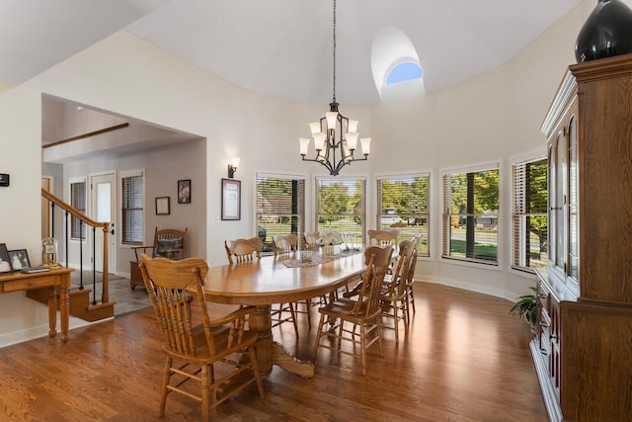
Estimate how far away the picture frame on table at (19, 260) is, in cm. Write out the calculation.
Edges: (16, 249), (21, 269)
Real size ≈ 19.9 cm
Size in pixels = sqrt((21 - 16)^2 + (269 - 249)^2) = 21 px
Focal length ≈ 340 px
Distance from the camera = focal length * real size / size in pixels = 340 * 19.9 / 21 = 322.2 cm
